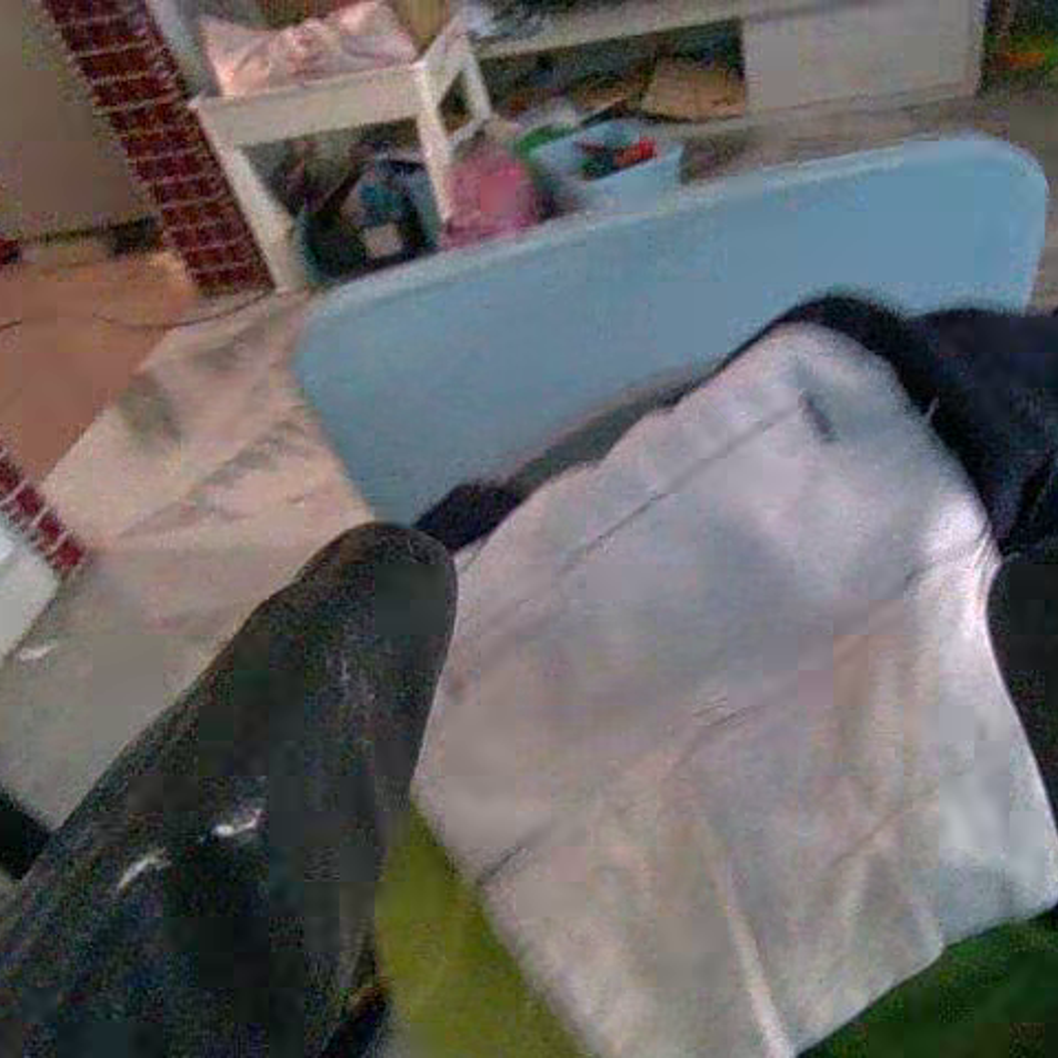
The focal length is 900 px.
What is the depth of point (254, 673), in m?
0.068
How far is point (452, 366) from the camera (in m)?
0.422
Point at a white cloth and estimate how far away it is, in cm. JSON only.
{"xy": [724, 662], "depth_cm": 18.2}
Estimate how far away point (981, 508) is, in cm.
18.2
